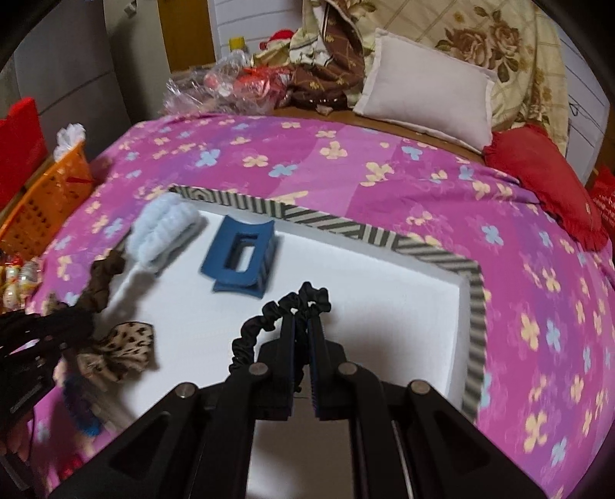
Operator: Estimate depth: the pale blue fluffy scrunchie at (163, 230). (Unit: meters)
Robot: 0.199 meters
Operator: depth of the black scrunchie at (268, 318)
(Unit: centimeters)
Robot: 12.4 centimeters
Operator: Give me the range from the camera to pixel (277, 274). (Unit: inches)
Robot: 7.9 inches
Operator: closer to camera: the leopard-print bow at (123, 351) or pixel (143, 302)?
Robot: The leopard-print bow at (123, 351)
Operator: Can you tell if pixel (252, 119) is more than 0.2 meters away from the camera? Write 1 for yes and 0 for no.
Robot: 1
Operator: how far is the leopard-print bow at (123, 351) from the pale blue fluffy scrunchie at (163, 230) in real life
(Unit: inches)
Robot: 4.7 inches
